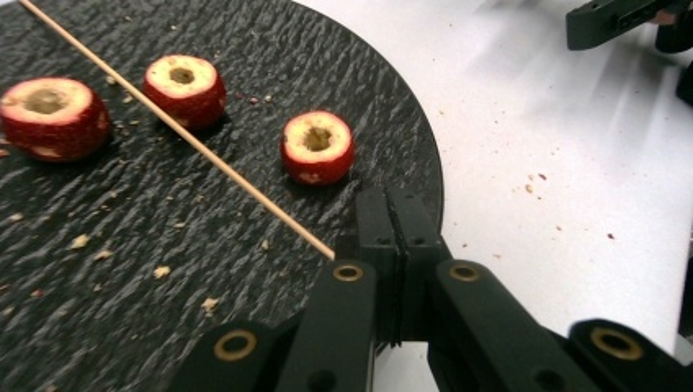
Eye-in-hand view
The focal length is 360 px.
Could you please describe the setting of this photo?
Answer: It shows a round, dark, textured plate resting on a white surface, with black robotic gripper parts in view.
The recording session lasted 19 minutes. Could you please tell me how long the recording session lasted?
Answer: 19 minutes
I'd like the distance from the camera to the thin stick located at column 178, row 129. Report lengths in inches. Round it.
Answer: 6
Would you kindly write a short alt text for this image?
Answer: A black gripper near a thin wooden stick and three cored red fruits on a dark plate with scattered crumbs.
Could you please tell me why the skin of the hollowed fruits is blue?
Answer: The skin of the fruits is actually red, not blue.
